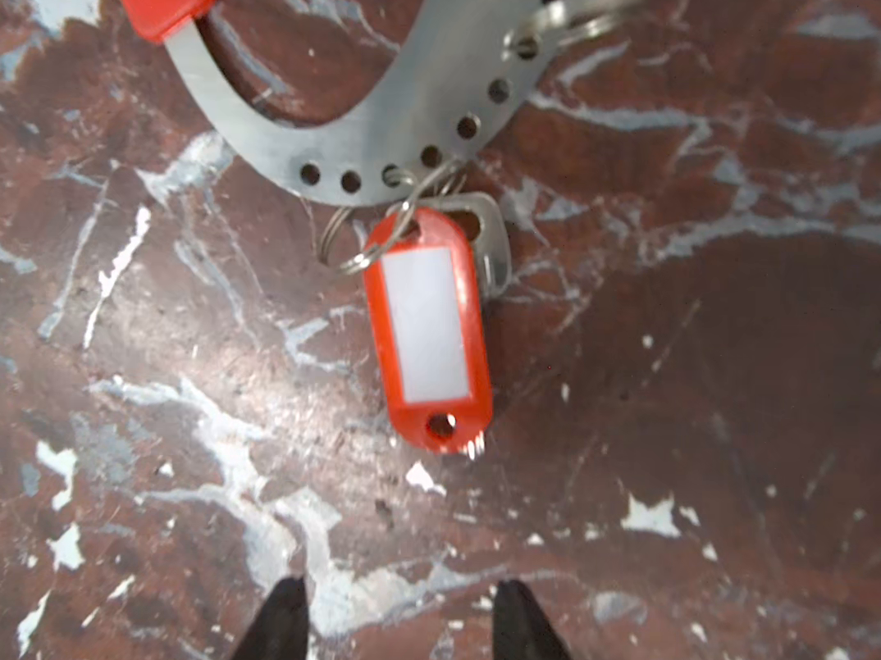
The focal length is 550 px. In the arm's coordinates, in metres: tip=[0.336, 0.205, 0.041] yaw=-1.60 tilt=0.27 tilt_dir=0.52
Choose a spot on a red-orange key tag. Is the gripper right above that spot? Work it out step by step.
Red-orange key tag: at (422, 286)
Where the gripper would land: (407, 493)
Offset right in the image: about 0.004 m
Offset up in the image: about 0.045 m
Image right, in the arm's axes = (cos(yaw), sin(yaw)) = (cos(-1.60), sin(-1.60)) = (-0.029, -1.000)
Image up, in the arm's axes = (-sin(yaw), cos(yaw)) = (1.000, -0.029)
Move = offset right * image right + offset up * image up = 0.004 * (-0.029, -1.000) + 0.045 * (1.000, -0.029) = (0.045, -0.005) m
Target = tip + move = (0.336, 0.205) + (0.045, -0.005) = (0.381, 0.200) m
Distance to move = sqrt(0.045^2 + (-0.005)^2) = 0.045 m
Lined up (within 0.02 m)? 0.045 >= 0.02, so no
